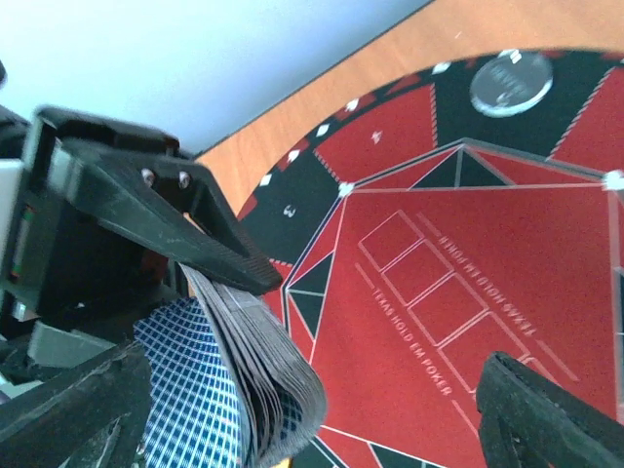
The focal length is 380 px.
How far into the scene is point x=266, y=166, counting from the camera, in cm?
44.3 cm
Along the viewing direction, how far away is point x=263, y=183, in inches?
17.0 in
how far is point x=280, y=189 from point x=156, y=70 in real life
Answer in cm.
23.9 cm
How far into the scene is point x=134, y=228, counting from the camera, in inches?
5.2 in
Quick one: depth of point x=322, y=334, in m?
0.321 m
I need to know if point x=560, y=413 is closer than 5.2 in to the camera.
yep
